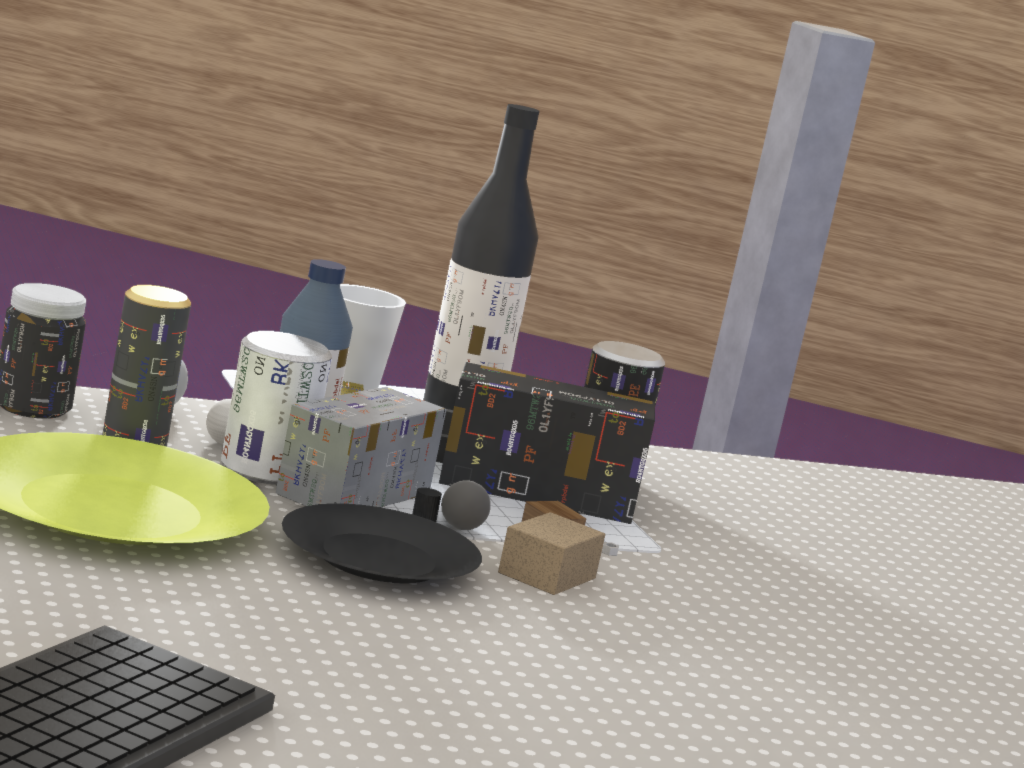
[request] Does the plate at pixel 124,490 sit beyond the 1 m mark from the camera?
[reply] Yep
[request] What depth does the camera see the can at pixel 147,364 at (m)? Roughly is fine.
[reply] Roughly 1.7 m
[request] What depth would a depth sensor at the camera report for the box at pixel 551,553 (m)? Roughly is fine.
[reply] Roughly 1.6 m
